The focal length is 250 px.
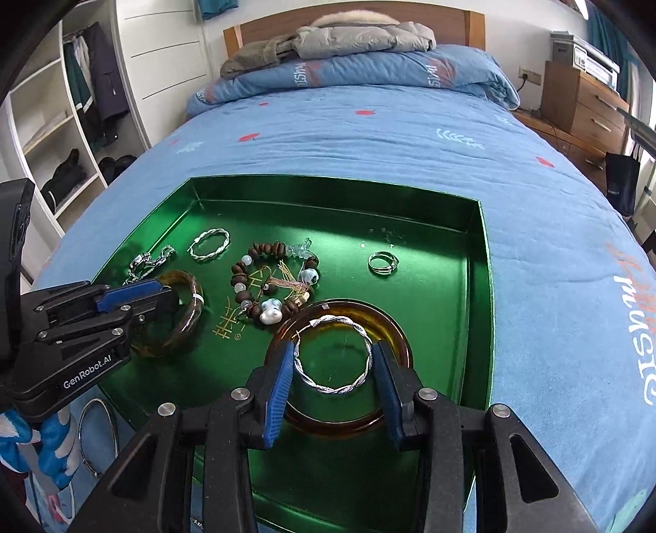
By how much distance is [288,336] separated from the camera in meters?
0.135

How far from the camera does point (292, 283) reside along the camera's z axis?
6.35 inches

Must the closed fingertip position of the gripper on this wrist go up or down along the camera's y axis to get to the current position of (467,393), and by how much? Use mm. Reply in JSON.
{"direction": "down", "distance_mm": 20}

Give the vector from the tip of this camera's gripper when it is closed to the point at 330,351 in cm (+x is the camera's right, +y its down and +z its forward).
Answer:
(-0.3, 0.3, 0.6)

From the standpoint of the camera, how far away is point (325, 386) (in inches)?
4.86

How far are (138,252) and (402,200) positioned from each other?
0.843ft

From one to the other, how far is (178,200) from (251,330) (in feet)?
0.637

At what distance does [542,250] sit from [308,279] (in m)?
0.210

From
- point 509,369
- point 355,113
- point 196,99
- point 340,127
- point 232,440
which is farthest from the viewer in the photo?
point 196,99

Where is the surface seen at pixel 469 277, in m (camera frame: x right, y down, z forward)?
(0.093, -0.001, 0.157)

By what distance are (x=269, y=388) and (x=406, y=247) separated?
0.470 feet

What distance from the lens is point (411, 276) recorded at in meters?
0.167

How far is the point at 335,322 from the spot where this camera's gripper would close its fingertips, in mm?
16

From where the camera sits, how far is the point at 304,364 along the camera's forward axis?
0.132 meters

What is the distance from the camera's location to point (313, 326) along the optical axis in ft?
0.456

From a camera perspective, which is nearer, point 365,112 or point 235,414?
point 235,414

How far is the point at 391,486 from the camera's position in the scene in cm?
8.8

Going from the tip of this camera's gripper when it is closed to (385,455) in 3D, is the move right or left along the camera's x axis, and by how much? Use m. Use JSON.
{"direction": "right", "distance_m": 0.024}

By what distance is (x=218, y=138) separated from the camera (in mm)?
462

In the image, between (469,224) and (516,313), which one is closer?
(516,313)

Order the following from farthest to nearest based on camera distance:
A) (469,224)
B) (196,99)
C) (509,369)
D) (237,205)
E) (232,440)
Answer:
(196,99), (237,205), (469,224), (509,369), (232,440)

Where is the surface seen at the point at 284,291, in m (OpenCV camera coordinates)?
(-0.033, 0.008, 0.164)

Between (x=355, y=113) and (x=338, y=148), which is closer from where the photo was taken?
(x=338, y=148)

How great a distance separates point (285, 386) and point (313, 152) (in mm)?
321

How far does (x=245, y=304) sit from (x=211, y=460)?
11.6 centimetres

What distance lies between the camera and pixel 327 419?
11.2 cm

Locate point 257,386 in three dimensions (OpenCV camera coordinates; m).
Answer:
(-0.027, 0.037, 0.079)
